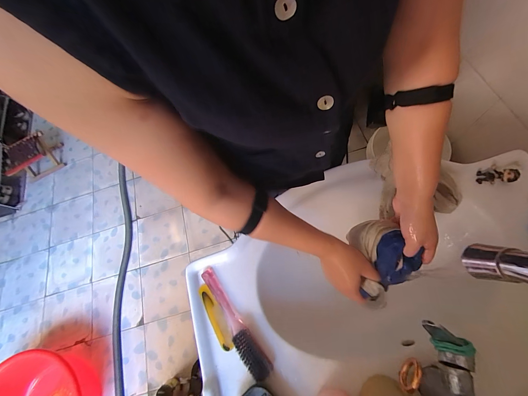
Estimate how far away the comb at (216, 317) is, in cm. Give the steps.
Opposite edges: (202, 284), (229, 351)
Real size ~ 15.2 cm
Size in the image = sqrt((229 - 202)**2 + (351 - 284)**2) = 72 px
Focal length ~ 240 px
Depth = focal length * real size / size in the image = 240 * 15.2 / 72 = 50.7 cm
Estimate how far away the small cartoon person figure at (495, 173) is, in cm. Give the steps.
Opposite edges: (475, 175), (520, 174)
Real size ~ 9.6 cm
Size in the image = sqrt((520 - 475)**2 + (175 - 174)**2) = 45 px
Depth = focal length * real size / size in the image = 240 * 9.6 / 45 = 51.2 cm
